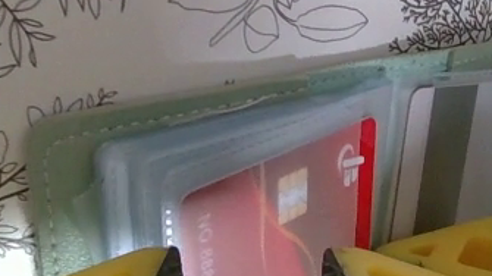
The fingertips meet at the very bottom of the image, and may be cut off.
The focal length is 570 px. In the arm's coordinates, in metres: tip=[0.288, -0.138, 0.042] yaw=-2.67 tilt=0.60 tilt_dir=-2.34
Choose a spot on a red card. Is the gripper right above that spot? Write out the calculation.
Red card: at (254, 232)
Spot straight below the gripper: (210, 234)
Error right in the picture: about 0.010 m
Error up in the picture: about -0.004 m
Picture right, in the arm's axes = (cos(yaw), sin(yaw)) = (cos(-2.67), sin(-2.67)) = (-0.891, -0.454)
Picture up, in the arm's axes = (-sin(yaw), cos(yaw)) = (0.454, -0.891)
Move = error right * picture right + error up * picture up = 0.010 * (-0.891, -0.454) + (-0.004) * (0.454, -0.891) = (-0.011, -0.001) m
Target = tip + move = (0.288, -0.138) + (-0.011, -0.001) = (0.277, -0.139) m
Distance to move = sqrt((-0.011)^2 + (-0.001)^2) = 0.011 m
Lined up (within 0.02 m)? 0.011 < 0.02, so yes
